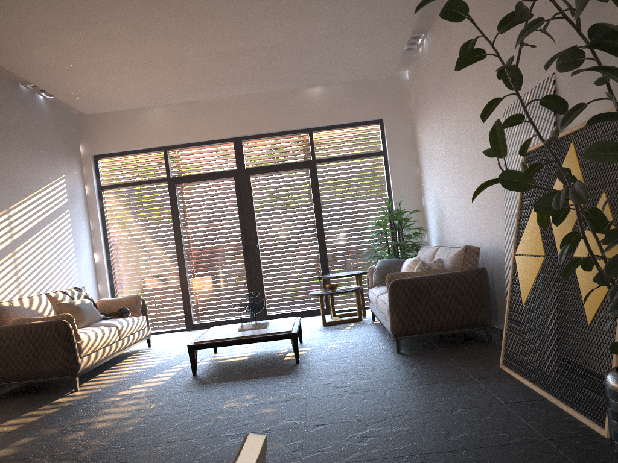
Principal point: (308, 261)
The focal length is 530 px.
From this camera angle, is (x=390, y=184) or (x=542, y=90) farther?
(x=390, y=184)

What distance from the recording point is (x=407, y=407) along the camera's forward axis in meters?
3.34

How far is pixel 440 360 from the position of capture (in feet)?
14.7

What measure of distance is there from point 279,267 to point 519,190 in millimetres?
5810

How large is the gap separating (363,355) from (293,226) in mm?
3766

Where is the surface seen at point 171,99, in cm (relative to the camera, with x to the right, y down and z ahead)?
(-198, -232, 768)

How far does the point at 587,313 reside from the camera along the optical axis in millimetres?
2840

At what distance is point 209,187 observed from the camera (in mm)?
8410

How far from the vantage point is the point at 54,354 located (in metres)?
4.93

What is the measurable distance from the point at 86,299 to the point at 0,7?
3220 mm

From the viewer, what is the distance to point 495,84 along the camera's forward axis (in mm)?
4593

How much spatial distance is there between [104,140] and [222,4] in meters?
4.05

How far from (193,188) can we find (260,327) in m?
3.71

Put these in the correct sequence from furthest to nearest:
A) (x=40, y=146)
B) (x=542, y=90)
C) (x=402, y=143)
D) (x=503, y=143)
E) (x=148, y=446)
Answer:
(x=402, y=143), (x=40, y=146), (x=542, y=90), (x=148, y=446), (x=503, y=143)

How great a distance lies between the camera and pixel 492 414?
9.99ft

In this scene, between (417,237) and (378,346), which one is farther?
(417,237)

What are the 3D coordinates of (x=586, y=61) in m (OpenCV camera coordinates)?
(1.61, -1.16, 3.10)

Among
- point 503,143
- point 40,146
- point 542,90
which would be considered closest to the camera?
point 503,143

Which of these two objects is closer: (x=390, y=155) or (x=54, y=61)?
(x=54, y=61)

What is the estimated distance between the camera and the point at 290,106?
26.8ft

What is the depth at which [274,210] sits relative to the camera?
8.41 meters

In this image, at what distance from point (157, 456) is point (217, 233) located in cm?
566

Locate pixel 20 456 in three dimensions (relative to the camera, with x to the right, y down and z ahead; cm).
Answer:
(-179, 121, 332)
